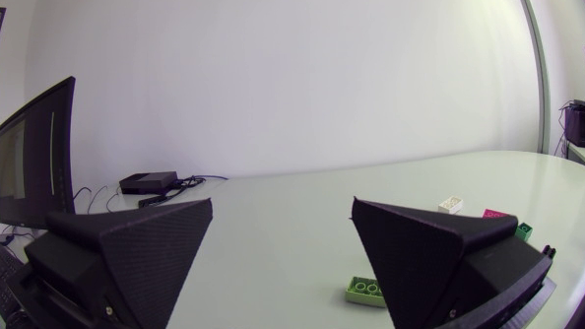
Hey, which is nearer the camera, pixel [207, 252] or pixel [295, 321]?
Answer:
pixel [295, 321]
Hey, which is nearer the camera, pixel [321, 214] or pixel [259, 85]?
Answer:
pixel [321, 214]
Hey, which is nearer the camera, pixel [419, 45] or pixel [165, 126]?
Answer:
pixel [419, 45]
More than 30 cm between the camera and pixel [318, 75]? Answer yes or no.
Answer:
yes
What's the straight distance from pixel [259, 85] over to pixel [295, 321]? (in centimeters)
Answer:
70.3
